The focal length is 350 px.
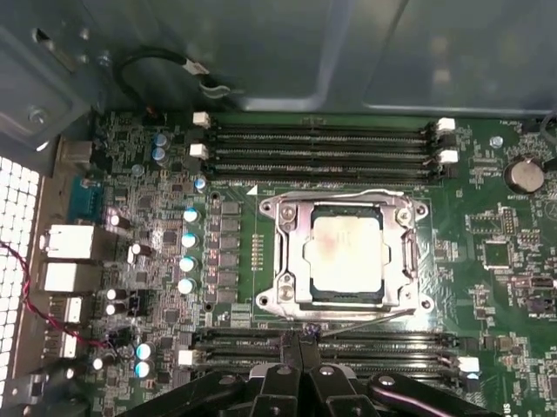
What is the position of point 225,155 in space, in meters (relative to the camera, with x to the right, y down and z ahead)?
(-0.032, -0.036, 0.217)

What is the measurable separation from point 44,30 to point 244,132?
113 mm

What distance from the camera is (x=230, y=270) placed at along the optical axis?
0.20 meters

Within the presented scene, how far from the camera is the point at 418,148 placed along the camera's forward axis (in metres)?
0.22

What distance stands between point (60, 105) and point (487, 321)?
256mm

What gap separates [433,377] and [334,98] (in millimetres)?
172

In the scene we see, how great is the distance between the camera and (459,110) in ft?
0.72

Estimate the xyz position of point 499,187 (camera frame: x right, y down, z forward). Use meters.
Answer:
(0.141, -0.017, 0.218)

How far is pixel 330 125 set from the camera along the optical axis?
22.3cm

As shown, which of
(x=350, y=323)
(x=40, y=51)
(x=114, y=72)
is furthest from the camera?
(x=350, y=323)

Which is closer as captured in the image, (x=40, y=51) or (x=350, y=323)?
(x=40, y=51)

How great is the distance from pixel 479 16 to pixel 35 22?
0.18 meters

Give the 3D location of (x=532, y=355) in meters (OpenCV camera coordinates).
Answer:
(0.148, 0.083, 0.198)

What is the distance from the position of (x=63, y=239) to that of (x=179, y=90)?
106 millimetres

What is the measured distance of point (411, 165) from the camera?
0.22 m

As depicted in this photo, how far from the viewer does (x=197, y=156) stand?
207mm

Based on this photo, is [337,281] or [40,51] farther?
[337,281]

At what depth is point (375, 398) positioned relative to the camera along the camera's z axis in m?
0.10

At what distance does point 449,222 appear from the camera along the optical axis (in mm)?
213

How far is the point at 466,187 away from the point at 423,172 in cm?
3.0

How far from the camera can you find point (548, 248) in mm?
210

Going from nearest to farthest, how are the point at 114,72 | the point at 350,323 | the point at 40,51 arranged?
the point at 40,51, the point at 114,72, the point at 350,323

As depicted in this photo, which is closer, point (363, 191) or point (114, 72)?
point (114, 72)
